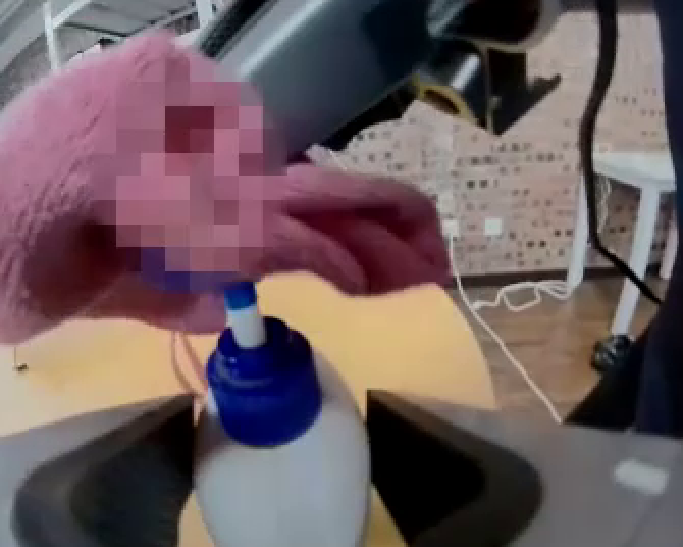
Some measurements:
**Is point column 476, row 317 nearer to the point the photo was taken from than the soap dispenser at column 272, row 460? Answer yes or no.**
No.

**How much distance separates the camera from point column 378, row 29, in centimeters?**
6.7 centimeters.

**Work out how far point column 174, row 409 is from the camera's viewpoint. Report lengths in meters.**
0.058 meters.

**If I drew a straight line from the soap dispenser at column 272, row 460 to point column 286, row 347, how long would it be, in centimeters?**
2.4 centimeters.

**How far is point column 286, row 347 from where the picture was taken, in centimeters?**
6.2 centimeters.

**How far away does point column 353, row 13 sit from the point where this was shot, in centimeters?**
6.1 centimeters.

